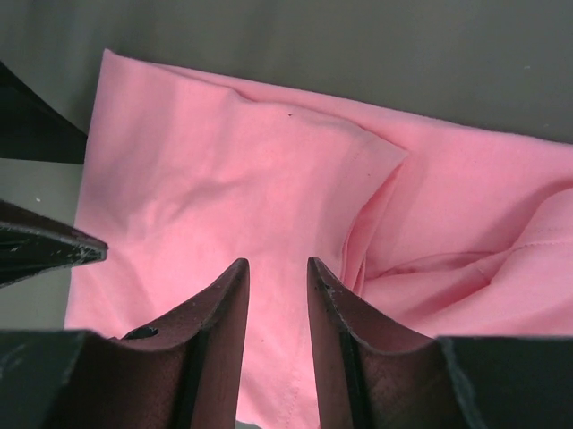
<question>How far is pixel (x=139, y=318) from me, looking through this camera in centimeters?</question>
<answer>Somewhere near 22.7 cm.</answer>
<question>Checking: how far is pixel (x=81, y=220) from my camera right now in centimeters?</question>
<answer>Somewhere near 23.1 cm.</answer>
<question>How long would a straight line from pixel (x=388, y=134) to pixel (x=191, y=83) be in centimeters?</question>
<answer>Close to 11.8 cm.</answer>
